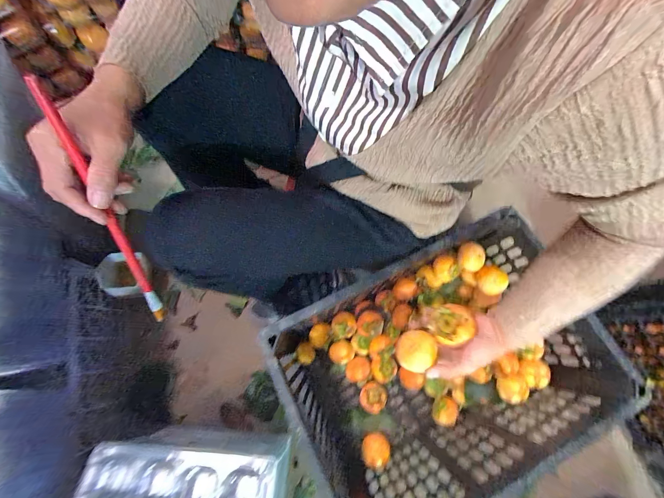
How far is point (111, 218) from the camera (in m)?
0.283
